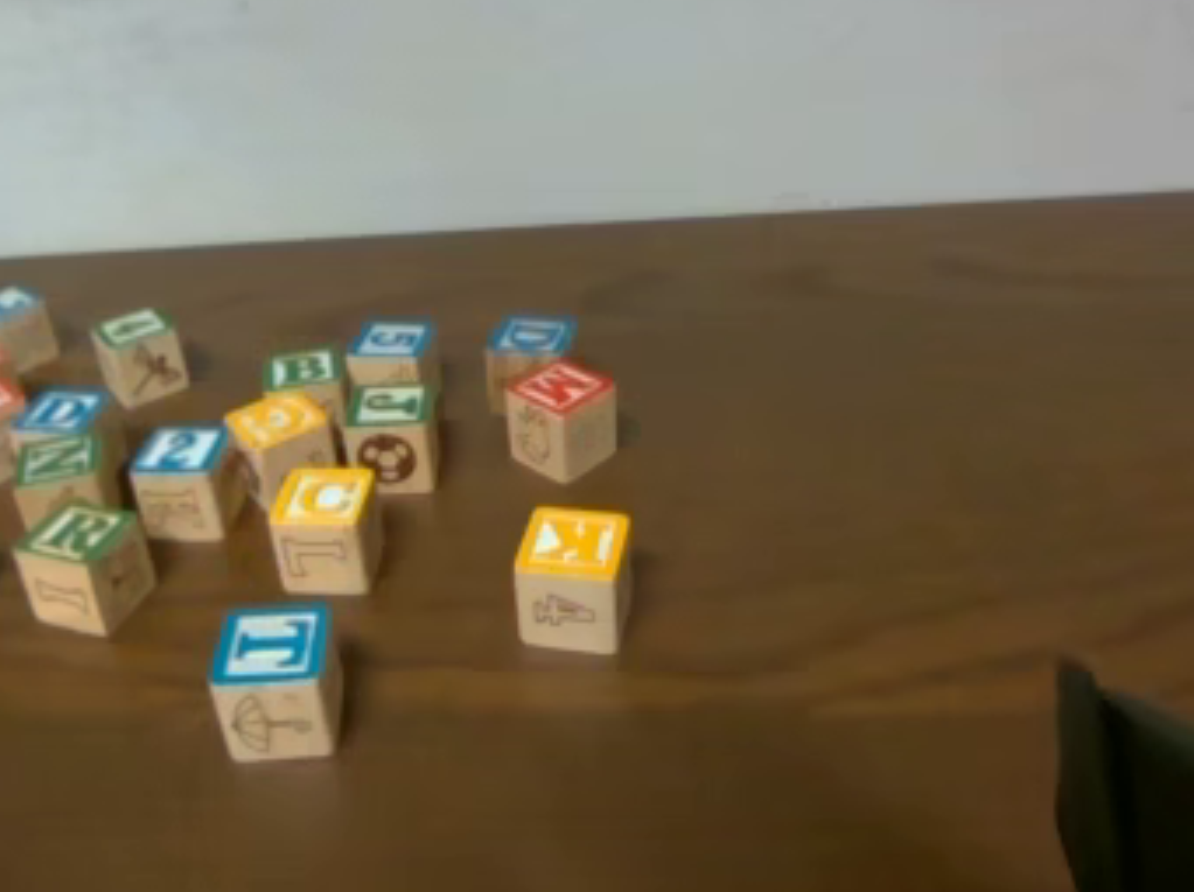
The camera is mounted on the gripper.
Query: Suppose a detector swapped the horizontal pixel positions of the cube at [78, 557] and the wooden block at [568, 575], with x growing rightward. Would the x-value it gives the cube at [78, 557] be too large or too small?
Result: too large
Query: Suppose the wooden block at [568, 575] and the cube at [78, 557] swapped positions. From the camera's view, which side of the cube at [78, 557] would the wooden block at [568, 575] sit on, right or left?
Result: left
